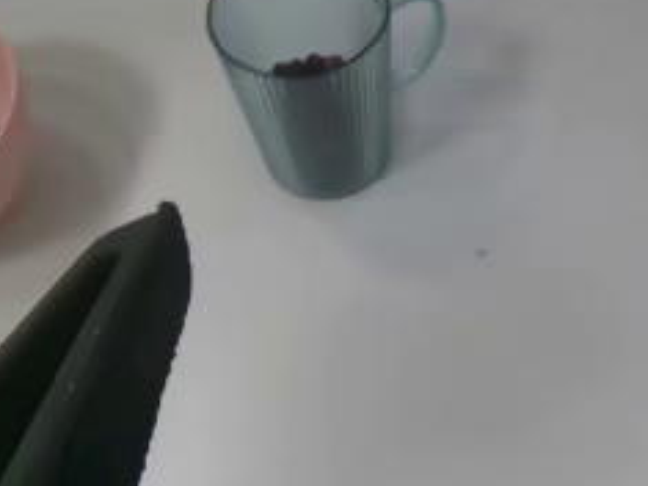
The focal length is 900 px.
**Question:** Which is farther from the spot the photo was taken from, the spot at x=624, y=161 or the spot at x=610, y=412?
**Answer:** the spot at x=624, y=161

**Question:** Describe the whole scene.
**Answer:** A clear, bluish ribbed mug with a handle stands near the top of a smooth white surface, with some small dark pieces inside it. Part of a rounded pink object shows at the left edge. A black gripper finger reaches in from the lower left, and much of the rest of the surface is empty.

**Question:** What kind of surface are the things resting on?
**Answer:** A plain white tabletop.

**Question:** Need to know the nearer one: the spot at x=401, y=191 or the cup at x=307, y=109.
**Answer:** the cup at x=307, y=109

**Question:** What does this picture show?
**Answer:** A black gripper finger is near a see-through ribbed mug holding small dark pieces on a white surface, with part of a pink object at the left edge.

